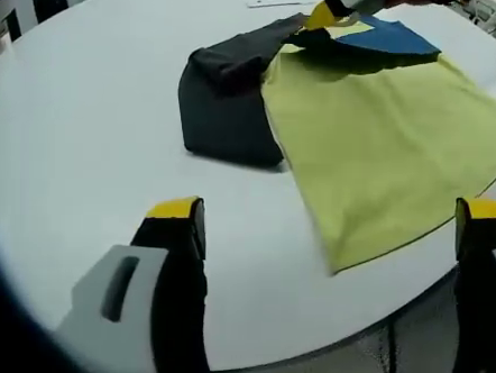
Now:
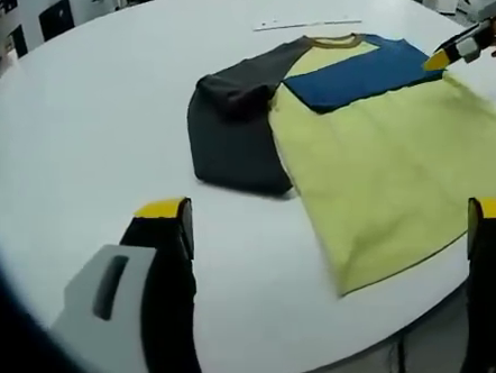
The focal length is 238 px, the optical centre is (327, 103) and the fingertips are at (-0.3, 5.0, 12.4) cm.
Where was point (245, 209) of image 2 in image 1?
[235, 182]
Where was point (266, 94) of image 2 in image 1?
[259, 66]
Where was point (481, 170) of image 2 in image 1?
[474, 152]
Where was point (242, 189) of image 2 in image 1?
[233, 161]
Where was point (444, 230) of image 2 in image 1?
[439, 209]
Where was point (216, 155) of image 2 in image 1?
[206, 127]
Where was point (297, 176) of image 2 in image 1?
[289, 149]
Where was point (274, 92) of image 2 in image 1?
[267, 65]
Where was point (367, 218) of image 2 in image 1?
[360, 193]
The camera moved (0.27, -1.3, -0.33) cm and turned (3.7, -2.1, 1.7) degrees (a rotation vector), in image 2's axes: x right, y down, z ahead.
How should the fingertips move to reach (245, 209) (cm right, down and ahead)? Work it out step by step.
Match in image 1: (235, 182)
Lens distortion: too large to triangulate
Depth ≈ 19.6 cm
Right of the camera ≈ -7.6 cm
Down from the camera ≈ 9.9 cm
From the fingertips = (right, down, depth) − fingertips = (-7.6, 9.9, 19.6) − (-0.3, 5.0, 12.4) = (-7.3, 4.9, 7.2) cm
Would the fingertips close on that exact spot? no
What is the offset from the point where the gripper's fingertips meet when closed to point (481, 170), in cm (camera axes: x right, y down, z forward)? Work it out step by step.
Match in image 1: (474, 152)
Lens distortion: too large to triangulate
Depth ≈ 24.9 cm
Right of the camera ≈ 19.9 cm
Down from the camera ≈ 8.6 cm
From the fingertips = (right, down, depth) − fingertips = (19.9, 8.6, 24.9) − (-0.3, 5.0, 12.4) = (20.2, 3.6, 12.5) cm
Would the fingertips close on that exact spot? no
